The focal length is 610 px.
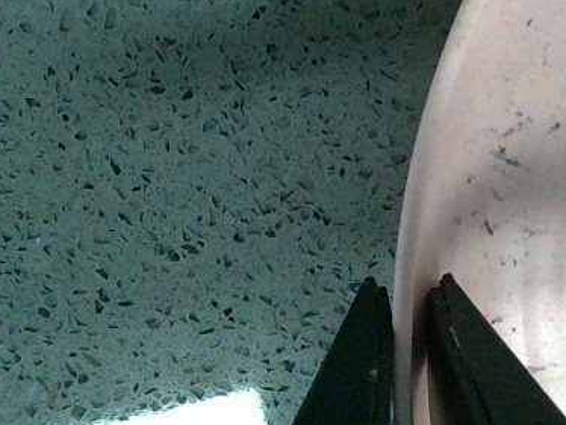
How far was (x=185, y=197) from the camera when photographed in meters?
0.12

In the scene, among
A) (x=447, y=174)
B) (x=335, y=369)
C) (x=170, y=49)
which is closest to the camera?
(x=335, y=369)

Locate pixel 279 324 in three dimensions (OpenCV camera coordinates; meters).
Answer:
(0.000, 0.023, 0.127)

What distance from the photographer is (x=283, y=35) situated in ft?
0.38

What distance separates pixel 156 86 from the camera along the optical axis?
0.12m

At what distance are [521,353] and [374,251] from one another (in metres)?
0.03

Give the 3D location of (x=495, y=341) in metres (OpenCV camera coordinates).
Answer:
(0.029, 0.017, 0.080)

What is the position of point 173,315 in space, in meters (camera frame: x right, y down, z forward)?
(-0.022, 0.021, 0.129)

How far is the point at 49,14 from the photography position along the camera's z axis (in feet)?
0.39

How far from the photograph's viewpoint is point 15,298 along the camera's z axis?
132 mm

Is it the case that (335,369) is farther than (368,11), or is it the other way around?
(368,11)

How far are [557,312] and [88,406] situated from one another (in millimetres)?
98

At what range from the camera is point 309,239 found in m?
0.12

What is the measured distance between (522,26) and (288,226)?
5.8 cm

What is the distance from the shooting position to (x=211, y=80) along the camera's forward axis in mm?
119

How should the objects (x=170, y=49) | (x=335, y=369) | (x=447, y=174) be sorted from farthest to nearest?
(x=170, y=49) > (x=447, y=174) > (x=335, y=369)

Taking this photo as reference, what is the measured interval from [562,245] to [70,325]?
100 millimetres

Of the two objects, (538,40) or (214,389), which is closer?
(538,40)

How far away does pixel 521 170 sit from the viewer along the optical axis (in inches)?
4.09

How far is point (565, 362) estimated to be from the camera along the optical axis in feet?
0.37

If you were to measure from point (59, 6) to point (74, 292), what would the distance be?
0.188 feet

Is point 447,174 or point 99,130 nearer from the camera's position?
point 447,174
